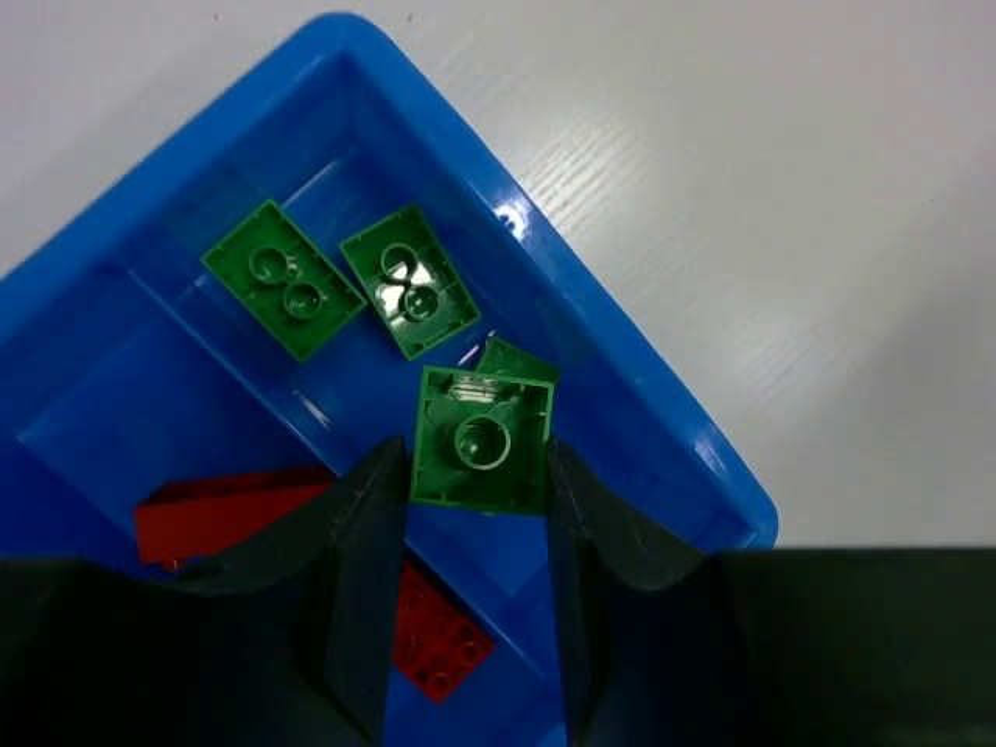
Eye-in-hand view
Q1. If the camera wanted to lean toward the green brick @ [268, 263], which way would it lean, left or right?
A1. left

Q2. Suppose the image were accidentally flipped horizontally. Would the green lego @ [483, 431] then show up to the left or right of the green brick @ [268, 263]?
A2. left

